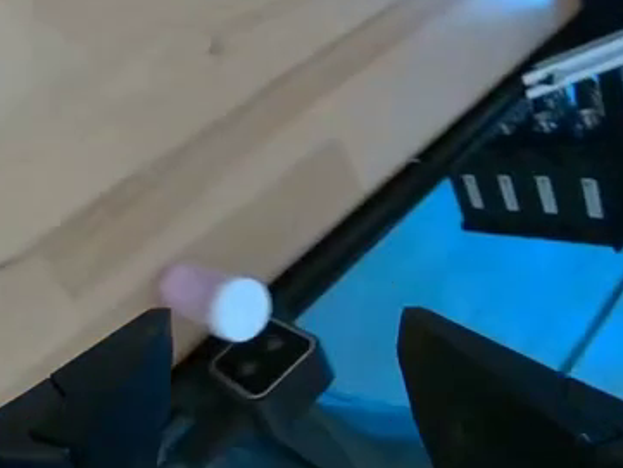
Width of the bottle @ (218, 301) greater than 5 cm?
No
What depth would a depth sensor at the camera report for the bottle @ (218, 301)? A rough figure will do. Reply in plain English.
Maybe 23 cm.
